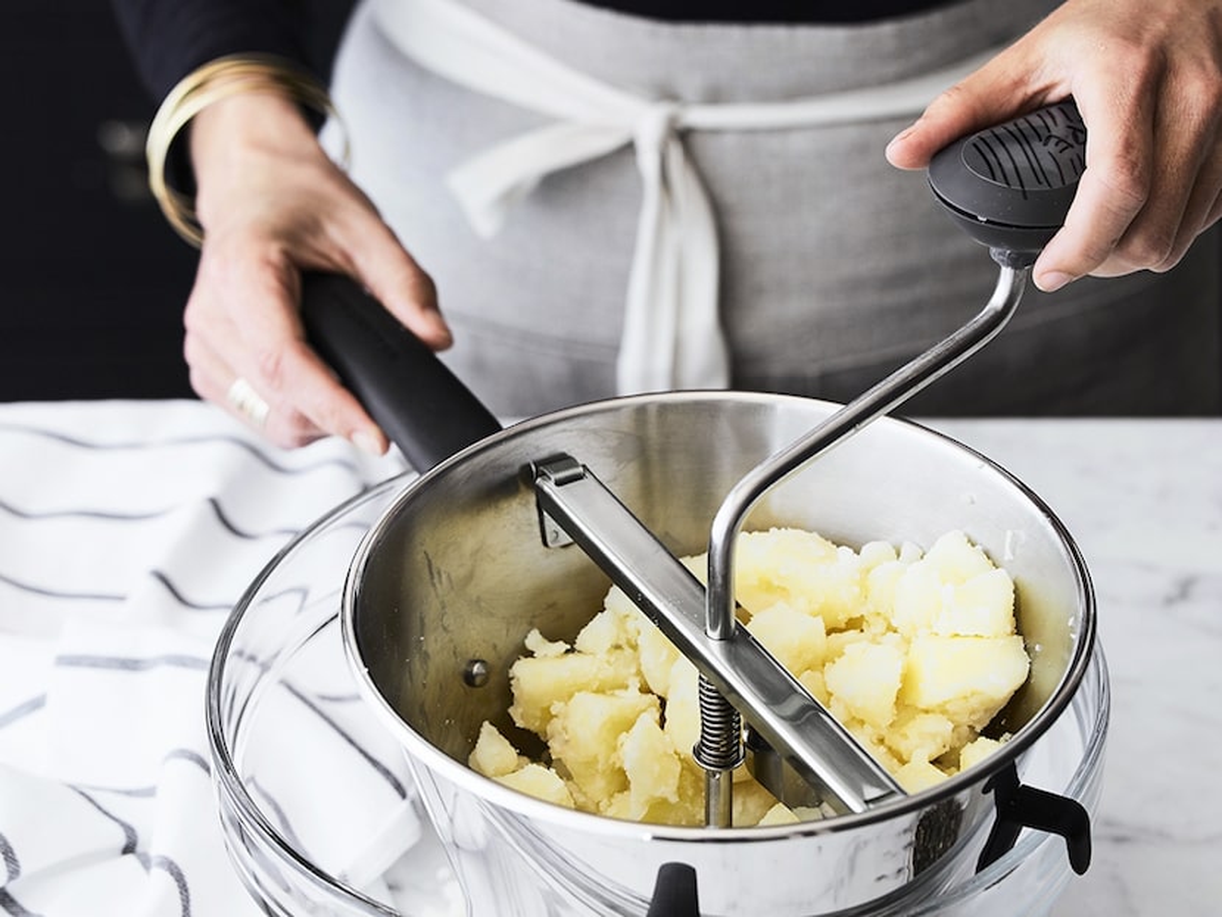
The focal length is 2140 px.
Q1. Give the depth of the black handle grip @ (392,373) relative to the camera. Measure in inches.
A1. 24.2 in from the camera.

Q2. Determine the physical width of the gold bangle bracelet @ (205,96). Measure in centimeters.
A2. About 6.8 cm, judging by the image.

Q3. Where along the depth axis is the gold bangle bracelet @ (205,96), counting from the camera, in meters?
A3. 0.796 m, roughly.

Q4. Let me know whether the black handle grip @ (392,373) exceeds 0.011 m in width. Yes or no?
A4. Yes

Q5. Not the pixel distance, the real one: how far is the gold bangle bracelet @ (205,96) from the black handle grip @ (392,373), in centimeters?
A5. Looks like 22.9 cm.

